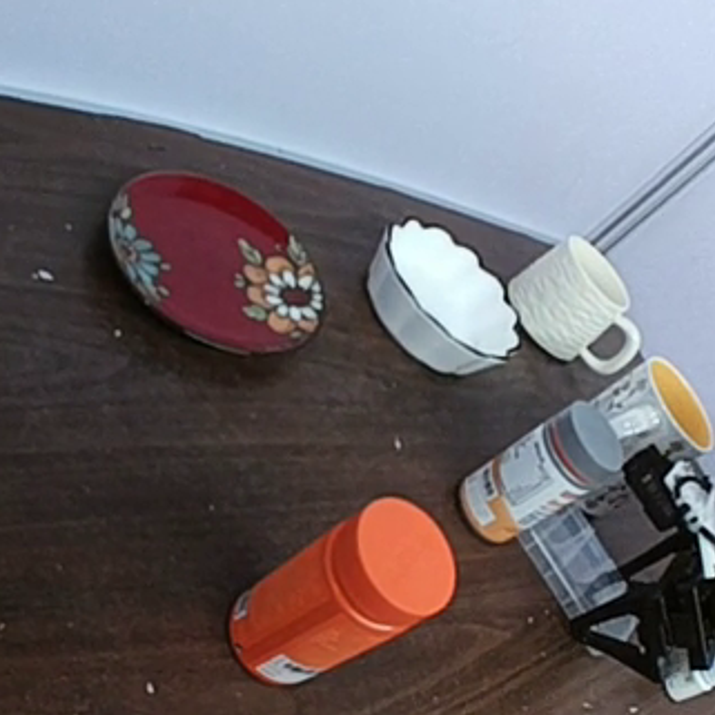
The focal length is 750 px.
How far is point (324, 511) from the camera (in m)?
0.435
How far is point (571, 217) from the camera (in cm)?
90.0
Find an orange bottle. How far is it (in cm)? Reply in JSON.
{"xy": [382, 573], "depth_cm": 28.4}
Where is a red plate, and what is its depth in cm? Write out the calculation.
Pixel: (208, 257)
Opposite edges: (117, 199), (315, 331)
Span in the image = sqrt((315 - 117)^2 + (331 - 199)^2) = 238 px
Real span ≈ 15.5 cm
Depth = focal length * real span / span in the image = 750 * 15.5 / 238 = 48.8 cm
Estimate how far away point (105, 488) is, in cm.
36.2
